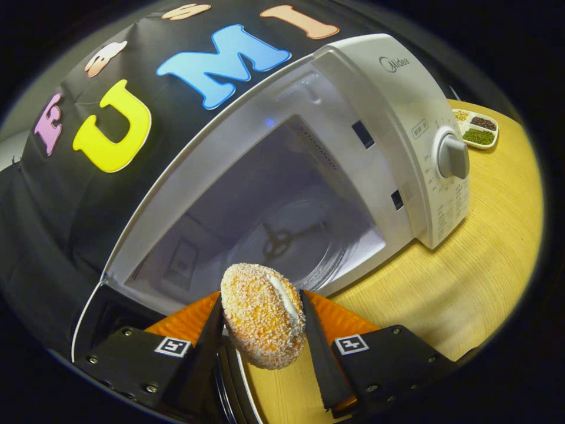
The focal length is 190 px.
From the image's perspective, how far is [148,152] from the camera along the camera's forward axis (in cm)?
43.4

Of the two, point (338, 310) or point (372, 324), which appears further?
point (338, 310)

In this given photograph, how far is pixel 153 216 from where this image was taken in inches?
4.27

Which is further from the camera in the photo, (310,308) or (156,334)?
(310,308)

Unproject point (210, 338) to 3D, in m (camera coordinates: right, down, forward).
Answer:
(-0.037, 0.078, 0.074)

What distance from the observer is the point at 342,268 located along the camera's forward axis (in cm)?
19.5

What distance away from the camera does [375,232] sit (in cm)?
19.8

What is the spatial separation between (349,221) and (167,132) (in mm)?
533

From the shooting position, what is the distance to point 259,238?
317 millimetres

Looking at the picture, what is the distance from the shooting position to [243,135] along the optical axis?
9.6cm

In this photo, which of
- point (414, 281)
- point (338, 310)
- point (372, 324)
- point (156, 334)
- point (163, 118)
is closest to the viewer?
point (156, 334)

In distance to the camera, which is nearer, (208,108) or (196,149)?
(196,149)

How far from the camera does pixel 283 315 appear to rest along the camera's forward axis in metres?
0.098

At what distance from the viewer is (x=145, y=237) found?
116 mm

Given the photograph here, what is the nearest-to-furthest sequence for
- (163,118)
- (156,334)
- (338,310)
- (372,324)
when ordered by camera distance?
(156,334)
(372,324)
(338,310)
(163,118)

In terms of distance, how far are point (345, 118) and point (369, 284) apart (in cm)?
21.0

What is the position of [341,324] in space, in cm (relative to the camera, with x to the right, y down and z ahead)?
(3.6, 7.1, 8.5)

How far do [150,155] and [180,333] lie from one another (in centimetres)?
57.3

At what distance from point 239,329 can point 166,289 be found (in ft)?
0.515

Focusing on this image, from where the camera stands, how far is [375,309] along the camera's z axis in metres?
0.174

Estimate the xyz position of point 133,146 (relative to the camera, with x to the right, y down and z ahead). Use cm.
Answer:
(-44.7, -23.7, 40.8)

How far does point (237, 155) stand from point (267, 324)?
11.3 centimetres

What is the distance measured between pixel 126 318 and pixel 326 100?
286 millimetres
